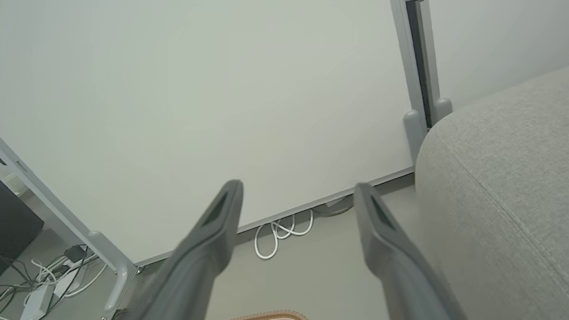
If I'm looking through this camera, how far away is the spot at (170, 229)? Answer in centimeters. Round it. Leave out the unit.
84

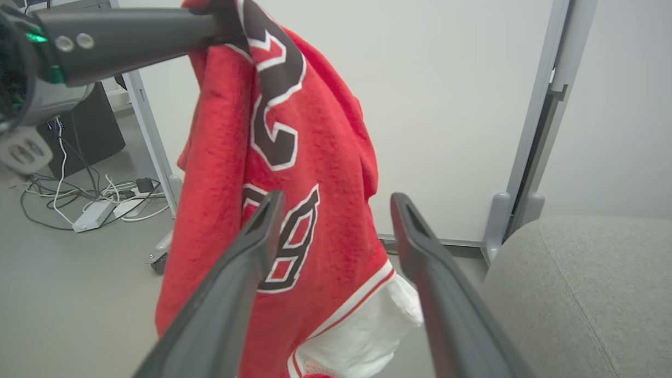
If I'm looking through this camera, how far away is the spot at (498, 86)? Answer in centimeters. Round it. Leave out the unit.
54

